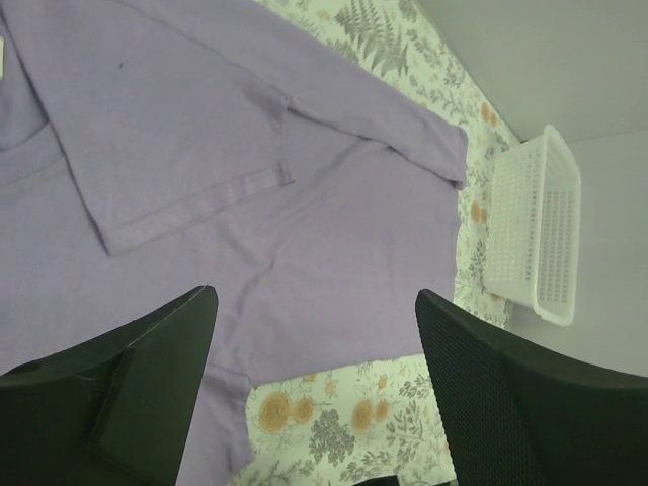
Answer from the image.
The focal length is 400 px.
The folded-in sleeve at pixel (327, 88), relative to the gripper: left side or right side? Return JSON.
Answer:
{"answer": "right"}
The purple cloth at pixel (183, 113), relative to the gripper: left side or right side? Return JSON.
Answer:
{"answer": "left"}
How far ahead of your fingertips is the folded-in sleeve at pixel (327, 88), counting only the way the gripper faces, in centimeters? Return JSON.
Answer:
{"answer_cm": 34.8}
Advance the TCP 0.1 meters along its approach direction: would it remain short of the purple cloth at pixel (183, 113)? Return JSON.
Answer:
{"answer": true}
